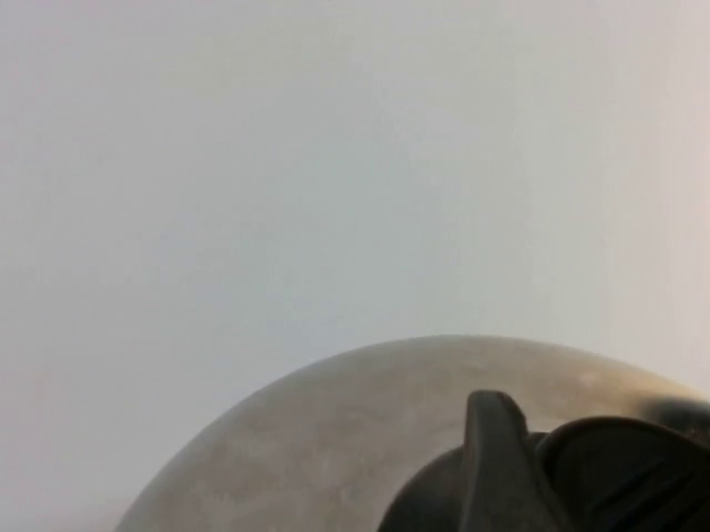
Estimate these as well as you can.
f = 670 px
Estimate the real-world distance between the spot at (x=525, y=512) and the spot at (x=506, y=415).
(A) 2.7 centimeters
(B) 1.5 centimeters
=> A
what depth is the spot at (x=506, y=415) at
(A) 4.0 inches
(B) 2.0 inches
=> A
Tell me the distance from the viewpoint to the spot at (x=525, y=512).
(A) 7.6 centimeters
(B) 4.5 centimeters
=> A
